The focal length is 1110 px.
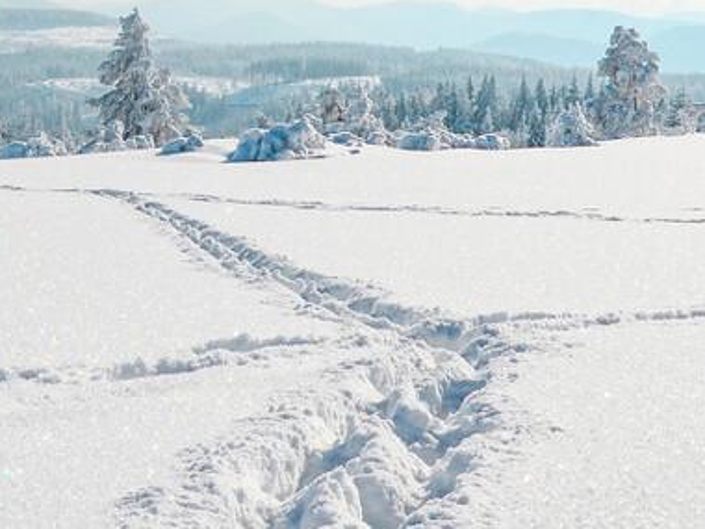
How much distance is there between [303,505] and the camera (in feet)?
15.2

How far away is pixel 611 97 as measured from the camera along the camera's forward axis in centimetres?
5347

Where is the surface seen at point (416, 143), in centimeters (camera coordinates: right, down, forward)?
(137, -282, 2678)

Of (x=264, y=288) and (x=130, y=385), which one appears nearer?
(x=130, y=385)

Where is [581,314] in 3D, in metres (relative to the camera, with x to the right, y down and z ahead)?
(1.40, 0.31, 7.68)

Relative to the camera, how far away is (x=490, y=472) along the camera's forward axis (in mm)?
4807

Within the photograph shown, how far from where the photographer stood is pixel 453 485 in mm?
4807

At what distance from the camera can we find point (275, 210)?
13190 millimetres

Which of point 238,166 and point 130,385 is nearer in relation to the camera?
point 130,385

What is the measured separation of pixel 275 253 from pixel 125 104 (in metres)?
32.0

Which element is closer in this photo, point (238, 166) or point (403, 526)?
point (403, 526)

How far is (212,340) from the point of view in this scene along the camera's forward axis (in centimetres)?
672

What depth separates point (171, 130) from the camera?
41.2 meters

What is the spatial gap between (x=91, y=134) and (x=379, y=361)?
131 feet

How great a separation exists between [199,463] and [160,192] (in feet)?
34.4

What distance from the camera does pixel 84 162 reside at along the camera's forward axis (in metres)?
20.1

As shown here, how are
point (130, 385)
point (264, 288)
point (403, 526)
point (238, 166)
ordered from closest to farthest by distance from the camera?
point (403, 526) < point (130, 385) < point (264, 288) < point (238, 166)

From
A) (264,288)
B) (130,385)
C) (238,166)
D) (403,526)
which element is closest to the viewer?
(403,526)

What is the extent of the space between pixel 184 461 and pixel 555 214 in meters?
8.99

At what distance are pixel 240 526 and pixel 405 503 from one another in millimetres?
740

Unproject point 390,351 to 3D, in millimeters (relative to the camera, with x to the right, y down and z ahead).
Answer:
(189, 502, 6713)

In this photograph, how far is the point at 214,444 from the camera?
196 inches

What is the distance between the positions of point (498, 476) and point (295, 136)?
54.0 feet
